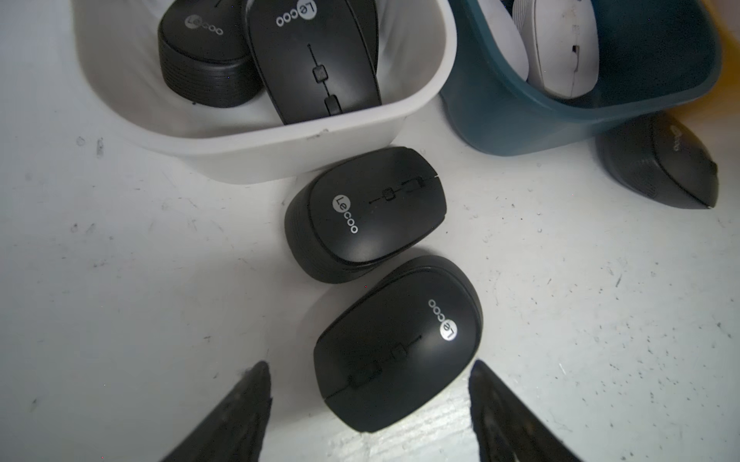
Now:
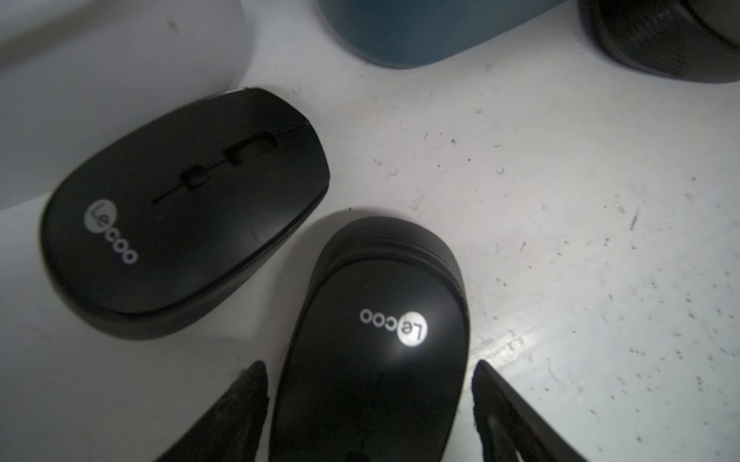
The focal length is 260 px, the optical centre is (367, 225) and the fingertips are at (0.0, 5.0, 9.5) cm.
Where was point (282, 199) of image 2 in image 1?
[424, 218]
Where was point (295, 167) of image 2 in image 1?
[432, 201]
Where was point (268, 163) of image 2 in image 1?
[420, 195]
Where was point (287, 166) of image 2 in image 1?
[429, 199]
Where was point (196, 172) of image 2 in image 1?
[389, 191]
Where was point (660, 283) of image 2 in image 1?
[632, 325]
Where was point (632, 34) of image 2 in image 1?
[626, 167]
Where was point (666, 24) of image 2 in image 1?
[645, 166]
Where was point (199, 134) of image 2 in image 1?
[389, 170]
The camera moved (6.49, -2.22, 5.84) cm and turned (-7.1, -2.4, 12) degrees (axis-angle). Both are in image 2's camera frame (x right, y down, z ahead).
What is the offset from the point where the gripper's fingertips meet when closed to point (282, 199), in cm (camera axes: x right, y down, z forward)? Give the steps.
Same point in image 1: (424, 218)
Lens distortion: small
Corrected for the turn = (424, 218) rotated by (7.1, 2.4, -12) degrees = (430, 172)
Disparity in x = 430 - 282 = 148 px
Pixels from centre = 430 - 367 = 63 px
Depth = (focal length * move right - pixels from centre * move ahead) / disparity = (260 * 6.49 - 63 * 5.84) / 148 = (1687.4 - 367.92) / 148 = 1319.48 / 148 = 8.9 cm
Right of the camera = (x - centre x) * depth / focal length = (282 - 367) * 8.9 / 260 = -2.9 cm
Down from the camera = (y - centre y) * depth / focal length = (199 - 225) * 8.9 / 260 = -0.9 cm
Offset = (right, down, depth) - fingertips = (-2.9, -0.9, 8.9) - (0.0, 5.0, 9.5) = (-2.9, -5.9, -0.6) cm
Would the fingertips close on that exact spot? no
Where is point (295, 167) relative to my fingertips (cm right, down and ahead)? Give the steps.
Same point in image 1: (432, 201)
Lens distortion: small
Corrected for the turn = (432, 201) rotated by (7.1, 2.4, -12) degrees = (435, 153)
Disparity in x = 435 - 295 = 140 px
Pixels from centre = 435 - 367 = 68 px
Depth = (focal length * move right - pixels from centre * move ahead) / disparity = (260 * 6.49 - 68 * 5.84) / 140 = (1687.4 - 397.12) / 140 = 1290.28 / 140 = 9.2 cm
Right of the camera ~ -2.6 cm
Down from the camera ~ -1.9 cm
Offset = (right, down, depth) - fingertips = (-2.6, -1.9, 9.2) - (0.0, 5.0, 9.5) = (-2.6, -6.9, -0.3) cm
Would the fingertips close on that exact spot? no
